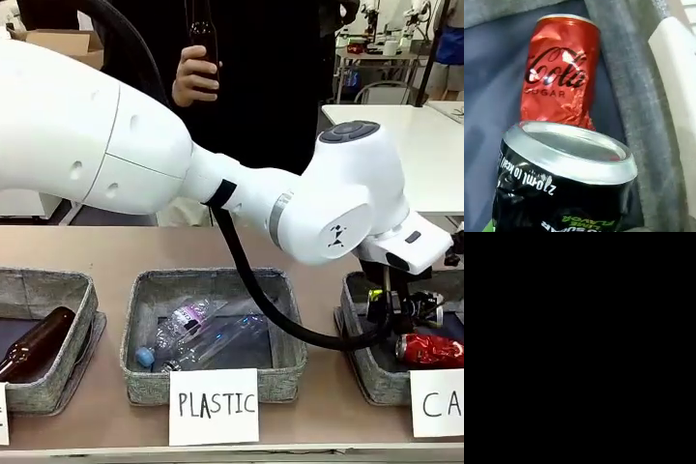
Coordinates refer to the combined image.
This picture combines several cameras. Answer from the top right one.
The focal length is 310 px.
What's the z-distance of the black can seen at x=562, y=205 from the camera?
0.103 meters.
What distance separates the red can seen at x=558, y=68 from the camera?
0.211 meters.
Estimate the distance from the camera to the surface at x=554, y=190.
0.102 meters.
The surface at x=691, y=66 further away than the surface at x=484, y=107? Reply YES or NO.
NO.
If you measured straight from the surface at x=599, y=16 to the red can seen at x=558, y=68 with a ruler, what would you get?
0.072 meters.
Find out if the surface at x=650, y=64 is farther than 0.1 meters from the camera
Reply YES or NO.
YES.
